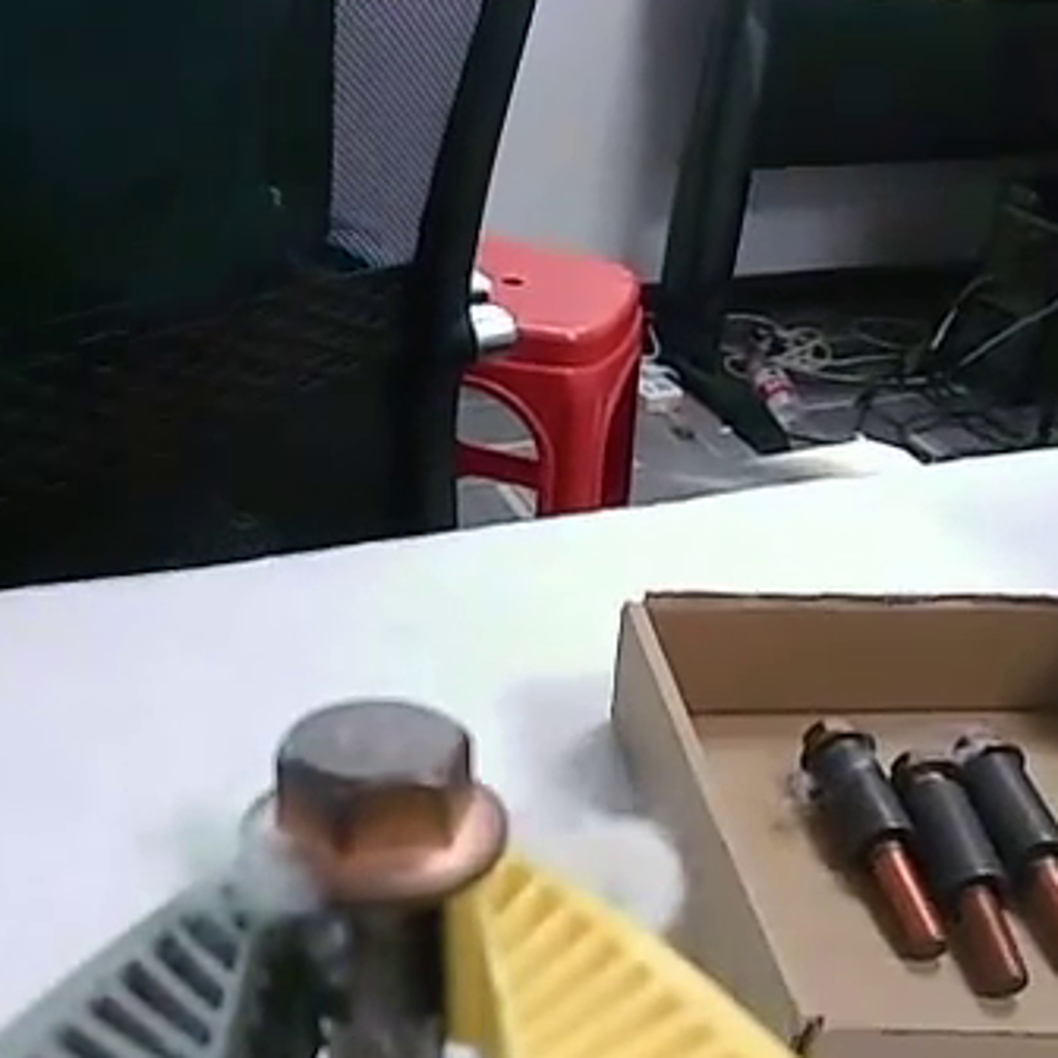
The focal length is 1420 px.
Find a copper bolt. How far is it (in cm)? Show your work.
Pixel: (987, 952)
Edge pixels: (964, 888), (1003, 995)
Apparent size = √((1003 − 964)² + (995 − 888)²) = 114 px
Real size ≈ 2.7 cm
Depth = focal length × real size / apparent size = 1420 × 2.7 / 114 = 33.6 cm
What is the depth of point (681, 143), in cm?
242.7
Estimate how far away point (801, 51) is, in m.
2.235
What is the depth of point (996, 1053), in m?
0.278
